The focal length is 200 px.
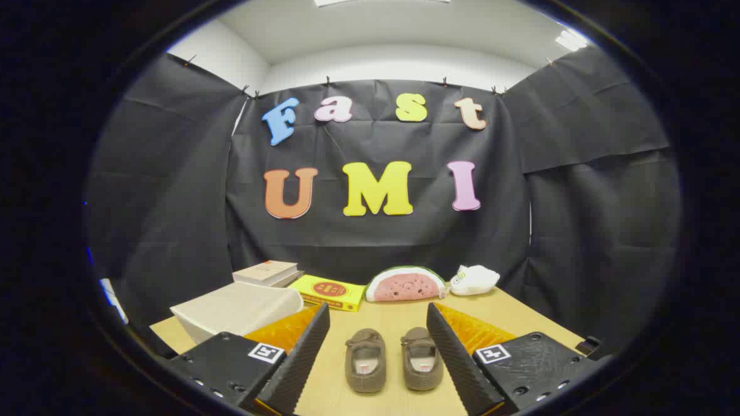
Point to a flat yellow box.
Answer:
[328, 291]

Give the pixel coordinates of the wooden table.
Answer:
[387, 399]

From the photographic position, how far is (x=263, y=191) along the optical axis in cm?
109.3

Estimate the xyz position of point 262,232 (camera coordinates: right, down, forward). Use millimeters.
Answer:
(-623, 157, 1040)

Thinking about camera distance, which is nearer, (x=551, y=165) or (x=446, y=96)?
(x=551, y=165)

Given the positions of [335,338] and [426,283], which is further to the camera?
[426,283]

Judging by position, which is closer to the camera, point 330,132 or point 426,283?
point 426,283

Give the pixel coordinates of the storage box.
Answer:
[238,309]

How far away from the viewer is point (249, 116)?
1.131 meters

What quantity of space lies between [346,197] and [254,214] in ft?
1.889

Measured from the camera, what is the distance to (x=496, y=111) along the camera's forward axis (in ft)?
3.268

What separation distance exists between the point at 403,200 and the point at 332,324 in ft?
2.471

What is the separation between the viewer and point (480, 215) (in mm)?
991

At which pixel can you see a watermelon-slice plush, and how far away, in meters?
(407, 284), 0.665 meters

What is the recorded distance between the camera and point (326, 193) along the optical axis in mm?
1070

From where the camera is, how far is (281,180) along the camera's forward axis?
1.098m

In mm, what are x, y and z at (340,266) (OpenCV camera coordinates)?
(-159, 348, 1003)

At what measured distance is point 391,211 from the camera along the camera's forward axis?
1.033m

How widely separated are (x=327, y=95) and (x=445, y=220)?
1.187m

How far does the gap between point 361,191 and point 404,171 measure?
26.0 centimetres

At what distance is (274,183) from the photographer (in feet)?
3.597

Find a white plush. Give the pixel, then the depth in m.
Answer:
(474, 279), 0.631 m
